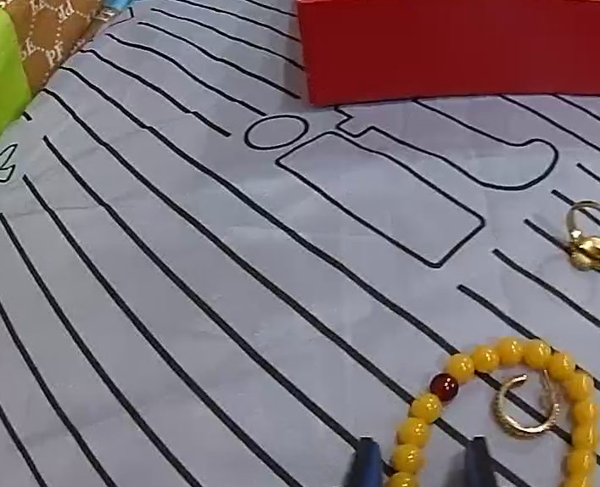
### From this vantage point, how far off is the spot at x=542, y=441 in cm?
11.5 cm

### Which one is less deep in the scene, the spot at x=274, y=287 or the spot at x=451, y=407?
the spot at x=451, y=407

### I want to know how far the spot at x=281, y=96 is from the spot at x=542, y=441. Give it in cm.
17.6 cm

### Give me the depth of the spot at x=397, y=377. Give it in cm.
13.4 cm

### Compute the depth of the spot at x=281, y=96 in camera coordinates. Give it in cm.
22.7 cm

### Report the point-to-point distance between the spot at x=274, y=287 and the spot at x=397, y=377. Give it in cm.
4.7 cm

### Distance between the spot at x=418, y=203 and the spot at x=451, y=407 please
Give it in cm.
7.3 cm

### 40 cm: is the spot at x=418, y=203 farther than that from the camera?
nope

